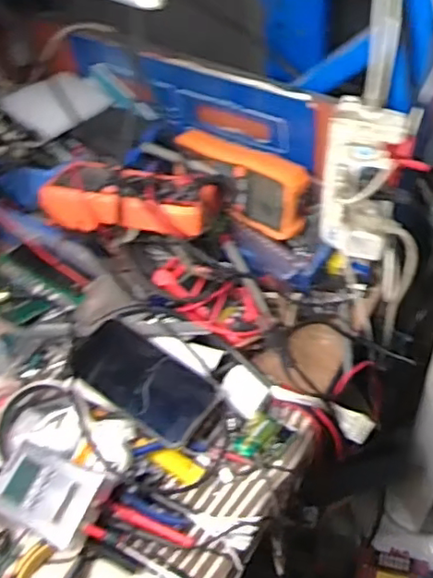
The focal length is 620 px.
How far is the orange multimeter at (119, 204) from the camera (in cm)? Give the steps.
Opposite edges: (37, 193), (222, 206)
Actual span ≈ 21.0 cm
Apparent span = √((222 − 37)² + (206 − 193)²) = 185 px
Depth = focal length × actual span ÷ apparent span = 620 × 21.0 ÷ 185 = 70.4 cm
